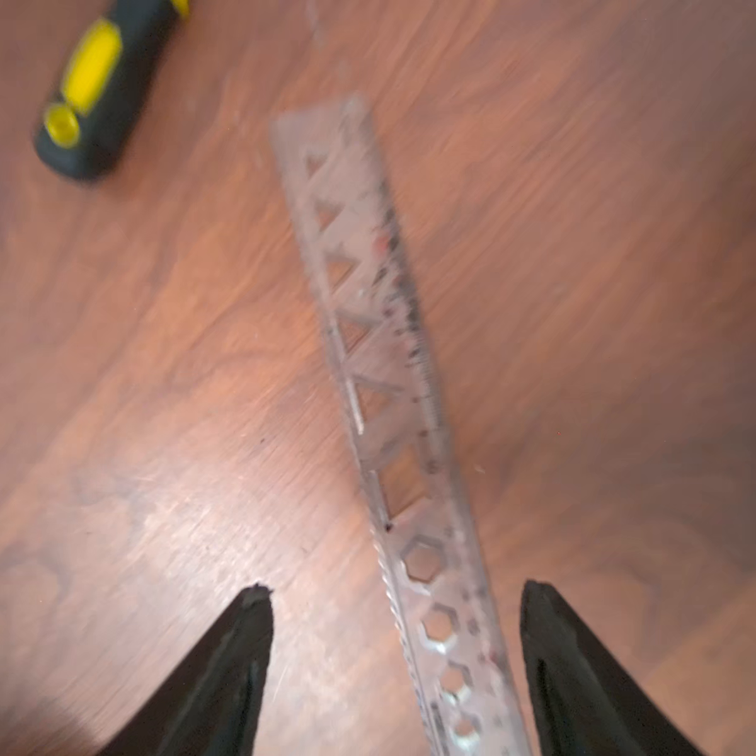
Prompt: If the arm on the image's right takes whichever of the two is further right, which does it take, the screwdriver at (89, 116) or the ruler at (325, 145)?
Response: The ruler.

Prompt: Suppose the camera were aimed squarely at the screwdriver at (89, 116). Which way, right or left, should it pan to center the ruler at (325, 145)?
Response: Right.

